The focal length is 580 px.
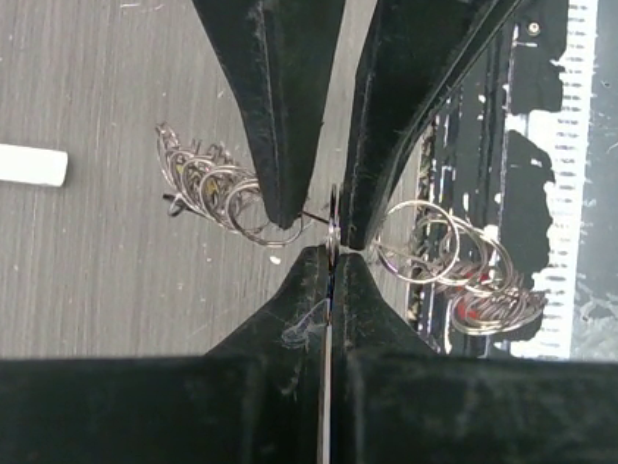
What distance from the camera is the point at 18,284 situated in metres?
0.517

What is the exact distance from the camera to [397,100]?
0.095 m

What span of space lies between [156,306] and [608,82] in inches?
16.86

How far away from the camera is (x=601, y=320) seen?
0.471 metres

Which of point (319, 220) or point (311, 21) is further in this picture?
point (319, 220)

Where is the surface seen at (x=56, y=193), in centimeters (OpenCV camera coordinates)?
(-22.0, -3.5, 51.0)

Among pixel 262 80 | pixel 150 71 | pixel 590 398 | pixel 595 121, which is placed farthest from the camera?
pixel 150 71

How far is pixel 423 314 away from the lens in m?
0.487

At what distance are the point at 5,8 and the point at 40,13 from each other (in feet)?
0.109

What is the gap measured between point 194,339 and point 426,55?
0.451 metres

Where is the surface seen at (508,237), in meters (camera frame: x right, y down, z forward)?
(0.167, 0.004, 0.475)

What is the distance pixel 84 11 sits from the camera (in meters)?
0.502

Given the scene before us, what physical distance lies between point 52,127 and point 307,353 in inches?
19.45

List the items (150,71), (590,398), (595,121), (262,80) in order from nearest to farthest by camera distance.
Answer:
(590,398), (262,80), (595,121), (150,71)

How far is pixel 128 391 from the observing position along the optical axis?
3.5 centimetres

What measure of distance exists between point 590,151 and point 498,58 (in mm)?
110

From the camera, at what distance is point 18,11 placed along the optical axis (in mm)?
507

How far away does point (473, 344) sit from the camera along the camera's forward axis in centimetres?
48.3

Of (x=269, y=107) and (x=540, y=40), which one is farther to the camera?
(x=540, y=40)

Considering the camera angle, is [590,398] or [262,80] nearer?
[590,398]

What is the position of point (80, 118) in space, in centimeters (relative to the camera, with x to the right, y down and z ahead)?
(-20.0, -10.0, 50.6)

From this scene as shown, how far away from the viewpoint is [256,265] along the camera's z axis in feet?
1.632

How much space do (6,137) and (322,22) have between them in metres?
0.481
